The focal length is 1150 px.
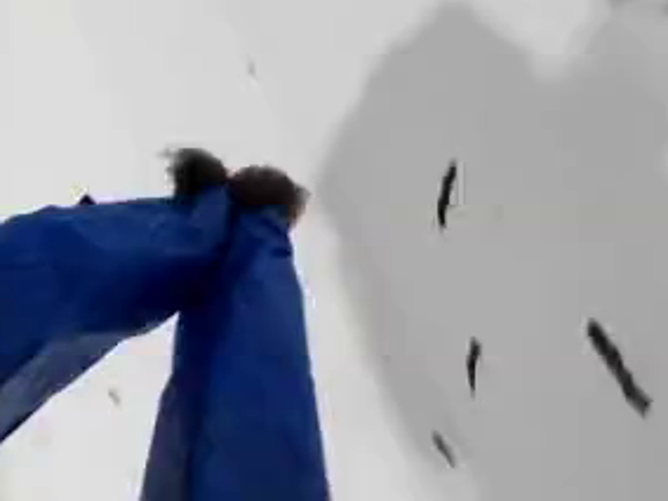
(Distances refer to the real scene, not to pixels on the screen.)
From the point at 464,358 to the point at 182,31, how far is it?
0.097 m

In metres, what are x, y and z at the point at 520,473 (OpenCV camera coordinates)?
(0.036, 0.044, 0.233)

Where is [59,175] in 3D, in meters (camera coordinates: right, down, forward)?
(-0.068, -0.019, 0.283)

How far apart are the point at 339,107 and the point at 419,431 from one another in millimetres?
70

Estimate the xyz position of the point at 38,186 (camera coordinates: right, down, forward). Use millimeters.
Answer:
(-75, -16, 287)

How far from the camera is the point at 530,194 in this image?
0.744ft

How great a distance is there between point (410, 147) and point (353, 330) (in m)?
0.041

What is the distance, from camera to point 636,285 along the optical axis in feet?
0.718

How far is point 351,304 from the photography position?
0.248 m

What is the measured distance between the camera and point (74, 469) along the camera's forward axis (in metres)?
0.292

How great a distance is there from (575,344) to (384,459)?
0.049m

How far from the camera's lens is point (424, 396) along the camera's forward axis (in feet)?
0.792

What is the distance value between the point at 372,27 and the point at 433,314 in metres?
0.060

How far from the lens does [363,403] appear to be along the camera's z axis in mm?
249

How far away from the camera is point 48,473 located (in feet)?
0.974

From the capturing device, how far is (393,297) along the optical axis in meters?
0.243

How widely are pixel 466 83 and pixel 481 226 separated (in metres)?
0.028

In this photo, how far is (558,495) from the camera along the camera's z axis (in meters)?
0.229
